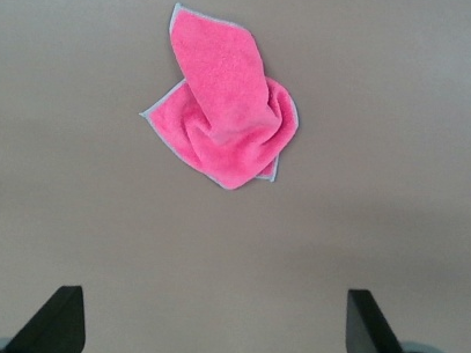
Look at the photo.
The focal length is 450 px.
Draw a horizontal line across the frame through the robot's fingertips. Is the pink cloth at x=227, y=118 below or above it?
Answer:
above
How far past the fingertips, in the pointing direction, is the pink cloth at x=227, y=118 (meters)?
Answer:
0.411
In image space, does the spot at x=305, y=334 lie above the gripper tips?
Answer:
no
